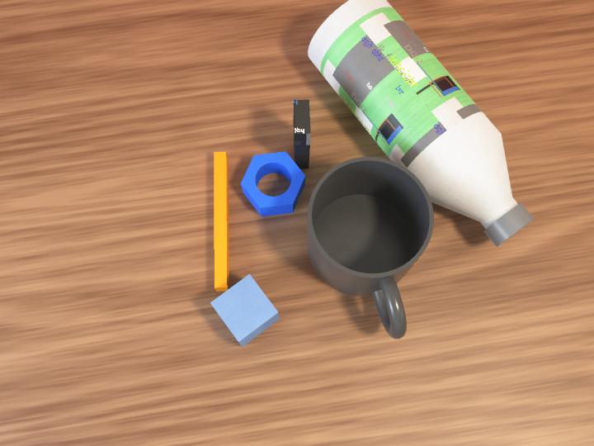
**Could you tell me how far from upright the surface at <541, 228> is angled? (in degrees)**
About 90 degrees.

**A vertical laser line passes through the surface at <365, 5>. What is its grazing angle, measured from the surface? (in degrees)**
About 78 degrees.

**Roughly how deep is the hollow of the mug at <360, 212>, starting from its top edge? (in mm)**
About 63 mm.

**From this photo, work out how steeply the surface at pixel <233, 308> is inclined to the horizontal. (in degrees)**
About 0 degrees.

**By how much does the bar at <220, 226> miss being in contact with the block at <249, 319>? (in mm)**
About 5 mm.

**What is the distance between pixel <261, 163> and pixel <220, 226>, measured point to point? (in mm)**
About 52 mm.

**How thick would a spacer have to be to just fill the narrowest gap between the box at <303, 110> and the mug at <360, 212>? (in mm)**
About 28 mm.

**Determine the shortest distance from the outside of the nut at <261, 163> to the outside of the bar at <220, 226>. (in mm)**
About 11 mm.

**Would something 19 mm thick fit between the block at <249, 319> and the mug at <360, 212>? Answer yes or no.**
Yes.

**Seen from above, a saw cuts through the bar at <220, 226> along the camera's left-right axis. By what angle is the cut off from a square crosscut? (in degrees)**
About 3 degrees.

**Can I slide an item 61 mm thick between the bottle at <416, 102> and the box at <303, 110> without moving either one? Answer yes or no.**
No.

